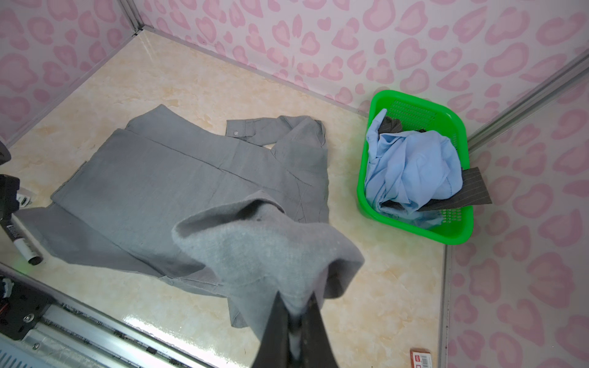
The distance between the lens and the spot at pixel [134, 333] is 0.397 m.
The range from the camera to the spot at pixel [523, 304] is 0.384 m.
In camera coordinates, the spot at pixel [447, 139] has a depth of 0.489 m.
The range from the camera to the spot at pixel [457, 267] is 0.543 m.
The spot at pixel [148, 104] sits deeper in the scene than the spot at pixel [420, 247], by 0.079 m.
The spot at pixel [227, 345] sits 0.404 m from the camera.
